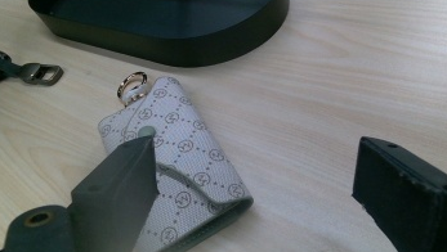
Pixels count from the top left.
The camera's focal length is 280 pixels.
Operator: Does the pouch at pixel 177,174 fall at a range of less than 2 in from the camera?
Robot: no
Operator: What's the z-distance of pixel 17,72 from the camera?
Robot: approximately 10.6 in
Operator: distance from the pouch at pixel 177,174 to pixel 86,162?
Robot: approximately 3.4 in
Operator: For this image, determine the depth of pixel 264,251.
Robot: approximately 5.5 in
